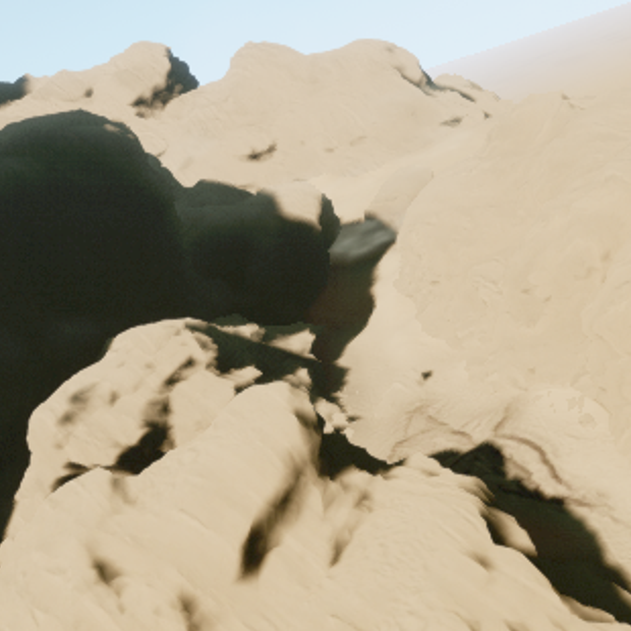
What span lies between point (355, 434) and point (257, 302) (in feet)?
81.3

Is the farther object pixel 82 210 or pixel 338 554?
pixel 82 210

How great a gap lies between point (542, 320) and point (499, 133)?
18.6 meters

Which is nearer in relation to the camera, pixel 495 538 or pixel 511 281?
pixel 495 538

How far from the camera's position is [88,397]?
4316cm

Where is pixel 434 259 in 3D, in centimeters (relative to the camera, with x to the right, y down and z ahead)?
(991, -468, 5236)

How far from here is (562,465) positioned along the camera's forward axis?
34860 mm

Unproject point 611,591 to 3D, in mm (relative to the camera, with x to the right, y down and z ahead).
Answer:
(11809, 10850, 25524)

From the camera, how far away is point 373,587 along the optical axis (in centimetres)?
2355

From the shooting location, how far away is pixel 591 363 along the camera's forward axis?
3486 cm

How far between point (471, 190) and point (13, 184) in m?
38.1

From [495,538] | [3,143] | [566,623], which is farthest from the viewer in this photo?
[3,143]

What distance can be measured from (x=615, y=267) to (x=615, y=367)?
5.22 metres

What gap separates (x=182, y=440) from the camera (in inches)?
1669

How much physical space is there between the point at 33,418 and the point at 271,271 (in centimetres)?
3006

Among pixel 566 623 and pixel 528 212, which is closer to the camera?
pixel 566 623

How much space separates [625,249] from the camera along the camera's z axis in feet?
105

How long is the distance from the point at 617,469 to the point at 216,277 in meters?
47.1

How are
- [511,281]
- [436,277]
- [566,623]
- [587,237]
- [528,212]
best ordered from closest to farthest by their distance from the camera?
1. [566,623]
2. [587,237]
3. [511,281]
4. [528,212]
5. [436,277]

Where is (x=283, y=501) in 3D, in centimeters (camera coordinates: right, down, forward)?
(-96, 706, 2699)

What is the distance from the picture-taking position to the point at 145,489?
28.3m

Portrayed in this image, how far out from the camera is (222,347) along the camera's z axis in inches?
1978

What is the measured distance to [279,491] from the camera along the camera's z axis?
88.3ft
